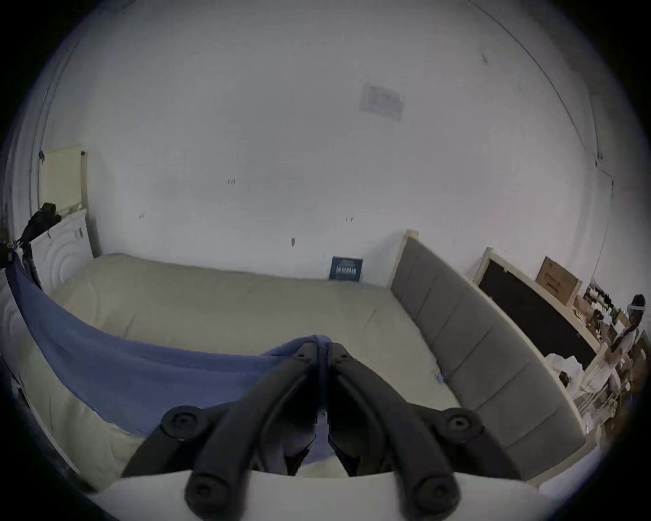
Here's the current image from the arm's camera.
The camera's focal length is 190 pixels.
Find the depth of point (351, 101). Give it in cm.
69.3 centimetres
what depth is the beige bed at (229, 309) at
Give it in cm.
69.2 centimetres
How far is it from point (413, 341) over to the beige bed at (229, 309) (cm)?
72.9 centimetres
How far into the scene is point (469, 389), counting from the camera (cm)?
38.2 centimetres
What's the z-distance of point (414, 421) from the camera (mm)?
44 millimetres
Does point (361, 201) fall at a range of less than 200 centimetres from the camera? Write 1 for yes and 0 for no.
1
